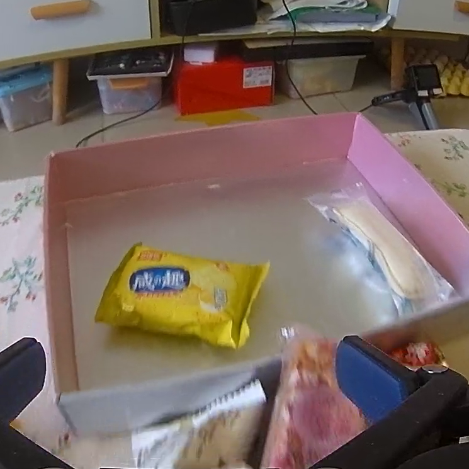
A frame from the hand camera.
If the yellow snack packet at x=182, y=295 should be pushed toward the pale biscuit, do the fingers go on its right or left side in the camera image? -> Left
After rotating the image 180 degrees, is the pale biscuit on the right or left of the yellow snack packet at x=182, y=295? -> Left
